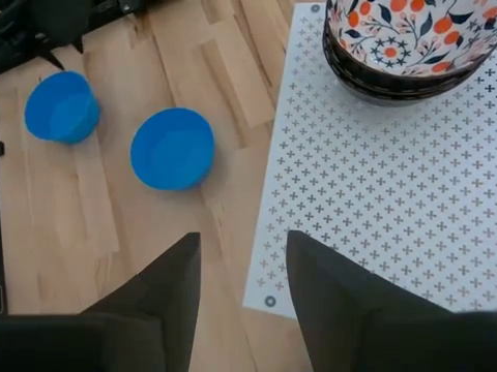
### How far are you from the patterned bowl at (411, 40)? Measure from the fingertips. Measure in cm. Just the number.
27.2

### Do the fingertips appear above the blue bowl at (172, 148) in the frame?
no

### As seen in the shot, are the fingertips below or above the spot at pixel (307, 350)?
above

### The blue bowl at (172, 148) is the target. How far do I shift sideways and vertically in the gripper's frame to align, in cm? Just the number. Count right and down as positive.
[-7.3, 6.3]

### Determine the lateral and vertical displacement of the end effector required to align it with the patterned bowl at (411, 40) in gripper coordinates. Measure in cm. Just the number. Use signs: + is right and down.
[15.6, -7.4]

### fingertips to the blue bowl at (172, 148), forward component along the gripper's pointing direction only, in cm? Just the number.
39.0

